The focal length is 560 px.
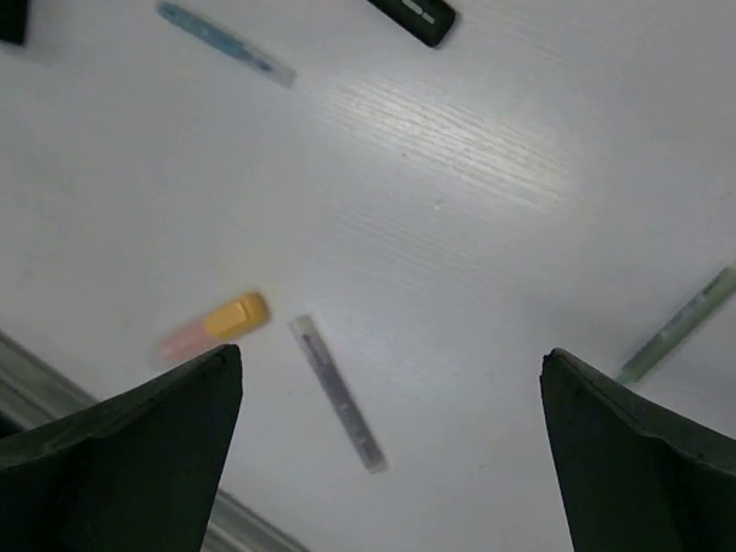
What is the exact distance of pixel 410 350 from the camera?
0.359m

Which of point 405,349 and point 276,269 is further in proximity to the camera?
point 276,269

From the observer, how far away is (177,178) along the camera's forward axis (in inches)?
16.88

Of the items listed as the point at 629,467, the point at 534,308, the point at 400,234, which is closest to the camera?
the point at 629,467

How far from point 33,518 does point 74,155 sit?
0.468 m

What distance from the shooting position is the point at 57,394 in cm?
52.9

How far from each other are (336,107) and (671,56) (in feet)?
0.639

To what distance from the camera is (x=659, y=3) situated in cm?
27.2

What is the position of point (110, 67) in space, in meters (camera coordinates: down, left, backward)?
(-0.160, 0.197, -0.444)

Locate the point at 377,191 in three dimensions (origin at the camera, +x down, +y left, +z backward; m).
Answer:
(-0.053, -0.007, -0.355)

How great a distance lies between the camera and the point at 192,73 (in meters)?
0.409

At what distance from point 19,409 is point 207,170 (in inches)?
12.94

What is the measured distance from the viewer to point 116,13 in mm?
434

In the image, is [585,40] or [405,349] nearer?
[585,40]

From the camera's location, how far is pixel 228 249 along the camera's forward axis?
0.416m

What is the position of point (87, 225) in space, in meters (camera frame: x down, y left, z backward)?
(-0.042, 0.231, -0.479)

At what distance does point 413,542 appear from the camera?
37.8 cm

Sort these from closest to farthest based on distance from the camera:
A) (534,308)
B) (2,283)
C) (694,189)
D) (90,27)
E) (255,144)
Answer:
1. (694,189)
2. (534,308)
3. (255,144)
4. (90,27)
5. (2,283)

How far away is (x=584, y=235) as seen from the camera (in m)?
0.302

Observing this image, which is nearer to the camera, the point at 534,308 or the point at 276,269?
the point at 534,308

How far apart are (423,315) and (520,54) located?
0.162 meters

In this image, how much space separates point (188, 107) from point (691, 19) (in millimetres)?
325

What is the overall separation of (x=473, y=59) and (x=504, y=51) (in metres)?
0.018
